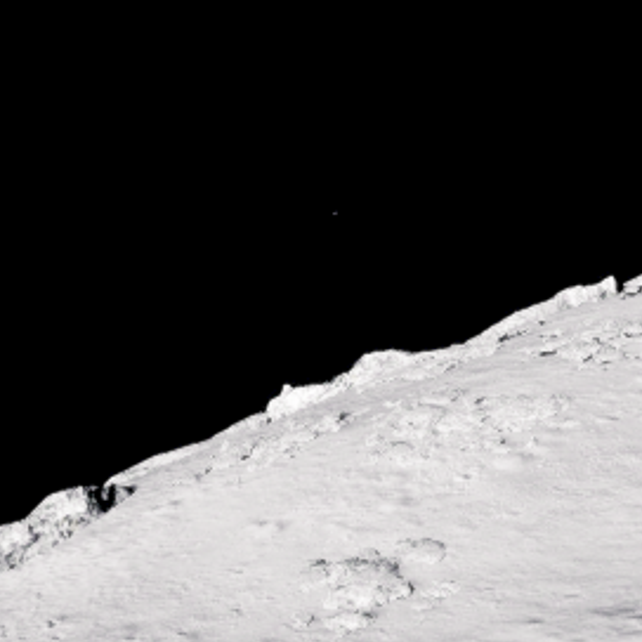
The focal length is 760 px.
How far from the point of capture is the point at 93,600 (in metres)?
26.1

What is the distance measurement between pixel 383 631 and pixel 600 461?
11.1 metres

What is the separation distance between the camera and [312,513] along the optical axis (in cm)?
2863

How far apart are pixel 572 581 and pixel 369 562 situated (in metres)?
5.69

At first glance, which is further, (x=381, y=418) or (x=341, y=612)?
(x=381, y=418)

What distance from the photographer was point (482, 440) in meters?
29.9

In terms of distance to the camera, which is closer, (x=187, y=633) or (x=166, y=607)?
(x=187, y=633)

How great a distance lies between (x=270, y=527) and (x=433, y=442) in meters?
7.67

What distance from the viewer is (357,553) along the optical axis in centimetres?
2432

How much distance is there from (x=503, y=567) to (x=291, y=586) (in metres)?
6.27

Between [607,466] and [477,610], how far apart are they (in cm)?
913

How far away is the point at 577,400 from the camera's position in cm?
3254

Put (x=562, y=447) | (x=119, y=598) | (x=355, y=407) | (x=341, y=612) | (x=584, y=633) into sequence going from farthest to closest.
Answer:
(x=355, y=407) > (x=562, y=447) > (x=119, y=598) > (x=341, y=612) > (x=584, y=633)

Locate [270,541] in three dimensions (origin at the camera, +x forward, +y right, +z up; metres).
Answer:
(27.14, -1.96, -8.15)

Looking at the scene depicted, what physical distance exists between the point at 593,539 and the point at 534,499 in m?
3.49

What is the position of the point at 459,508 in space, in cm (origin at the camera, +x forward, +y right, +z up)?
(2583, 438, -636)

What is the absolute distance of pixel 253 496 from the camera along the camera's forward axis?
32.5 metres

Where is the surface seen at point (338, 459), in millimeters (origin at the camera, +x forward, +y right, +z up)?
(33735, 591, -6270)

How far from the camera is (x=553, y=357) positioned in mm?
40070

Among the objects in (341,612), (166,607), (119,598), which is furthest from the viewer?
(119,598)

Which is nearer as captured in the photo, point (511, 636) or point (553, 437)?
point (511, 636)

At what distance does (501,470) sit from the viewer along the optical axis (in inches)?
1097

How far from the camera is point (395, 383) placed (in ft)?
150
